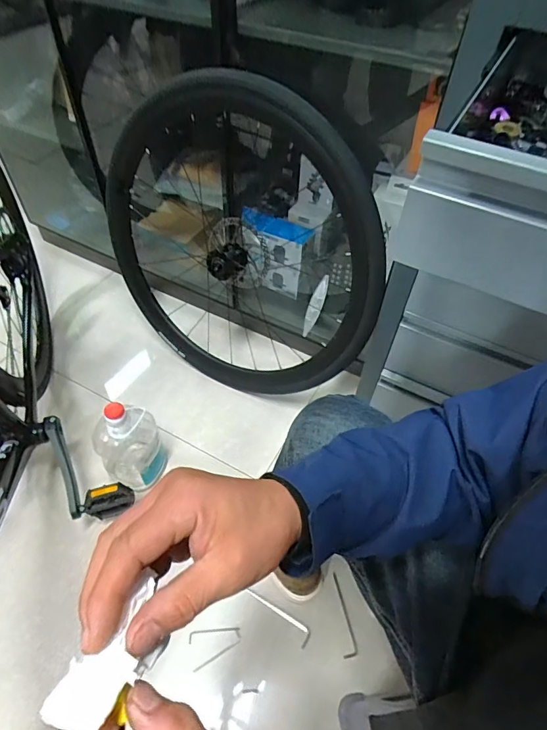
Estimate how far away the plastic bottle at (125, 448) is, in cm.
90.7
